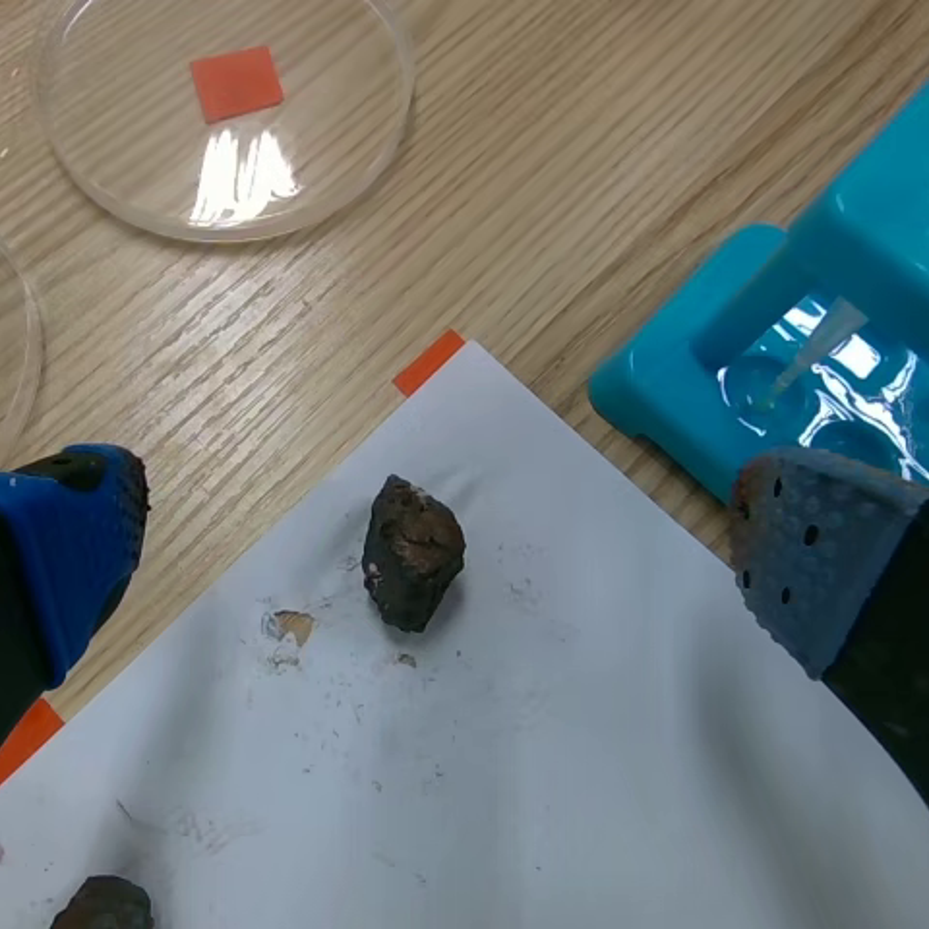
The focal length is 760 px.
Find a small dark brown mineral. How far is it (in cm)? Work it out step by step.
Location: (415, 552)
Edge pixels: (376, 604), (438, 501)
Span in pixels = √((438 - 376)² + (604 - 501)²) = 120 px
True span ≈ 2.3 cm
Depth = focal length × true span / span in pixels = 760 × 2.3 / 120 = 14.6 cm
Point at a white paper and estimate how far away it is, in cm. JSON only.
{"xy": [560, 773], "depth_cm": 14.5}
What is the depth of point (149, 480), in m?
0.160
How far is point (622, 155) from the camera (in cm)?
19.1
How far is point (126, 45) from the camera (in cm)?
19.4
